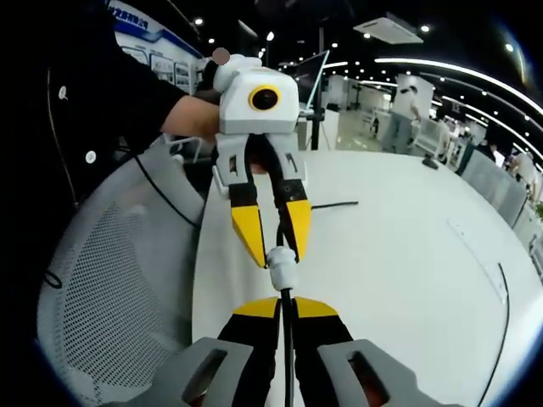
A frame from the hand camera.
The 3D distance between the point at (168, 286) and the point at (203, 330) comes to 3.0 in.
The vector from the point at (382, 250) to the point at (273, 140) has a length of 9.8 in.
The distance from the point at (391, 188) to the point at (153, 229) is 21.7 in.
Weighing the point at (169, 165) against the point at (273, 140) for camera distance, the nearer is the point at (273, 140).
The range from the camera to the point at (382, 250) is 10.5 in.
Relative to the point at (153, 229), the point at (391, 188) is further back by 8.6 in.
